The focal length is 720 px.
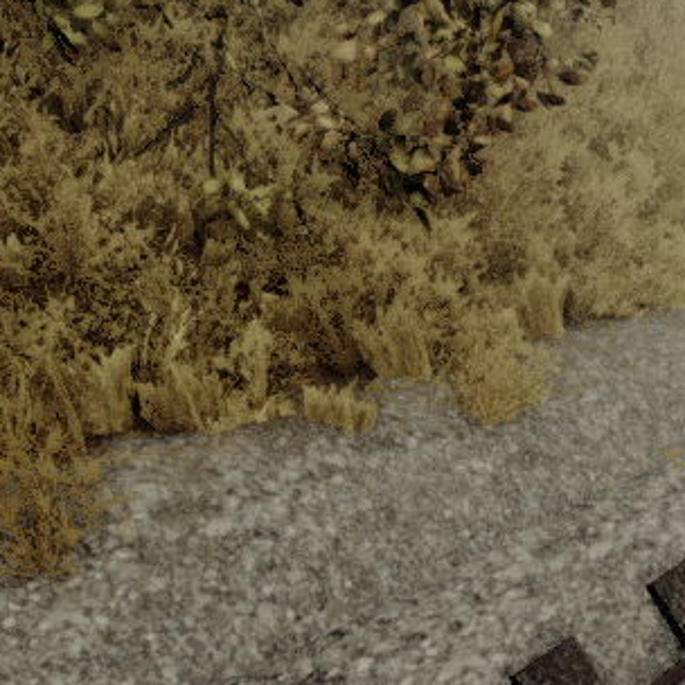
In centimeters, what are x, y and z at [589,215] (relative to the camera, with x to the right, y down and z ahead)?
(198, -99, 580)

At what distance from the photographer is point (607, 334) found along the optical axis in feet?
16.2

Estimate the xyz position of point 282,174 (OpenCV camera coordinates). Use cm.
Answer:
(-32, -98, 491)

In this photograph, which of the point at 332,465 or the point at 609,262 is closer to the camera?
the point at 332,465

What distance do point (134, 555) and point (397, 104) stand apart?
3.93 m

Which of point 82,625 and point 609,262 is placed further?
point 609,262

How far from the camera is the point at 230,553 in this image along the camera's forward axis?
3.05 m

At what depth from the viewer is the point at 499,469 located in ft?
12.4

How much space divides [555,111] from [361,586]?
15.6 ft

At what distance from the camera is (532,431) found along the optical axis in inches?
159

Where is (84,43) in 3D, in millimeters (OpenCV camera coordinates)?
(-1283, -1482, 4482)

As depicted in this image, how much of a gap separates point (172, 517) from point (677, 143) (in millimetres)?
5581

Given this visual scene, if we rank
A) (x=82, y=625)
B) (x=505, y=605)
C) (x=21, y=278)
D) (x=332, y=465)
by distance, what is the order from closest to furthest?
(x=82, y=625) < (x=505, y=605) < (x=332, y=465) < (x=21, y=278)

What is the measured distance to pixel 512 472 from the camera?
379cm

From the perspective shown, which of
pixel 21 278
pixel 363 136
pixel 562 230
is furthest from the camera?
pixel 562 230

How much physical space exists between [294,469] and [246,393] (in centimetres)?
49

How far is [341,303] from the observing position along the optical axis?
14.3ft

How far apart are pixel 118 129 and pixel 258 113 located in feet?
3.16

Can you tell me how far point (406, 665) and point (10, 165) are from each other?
3.28 metres

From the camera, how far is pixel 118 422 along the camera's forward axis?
147 inches

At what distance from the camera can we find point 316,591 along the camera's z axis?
3045 millimetres

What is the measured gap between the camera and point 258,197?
4407mm
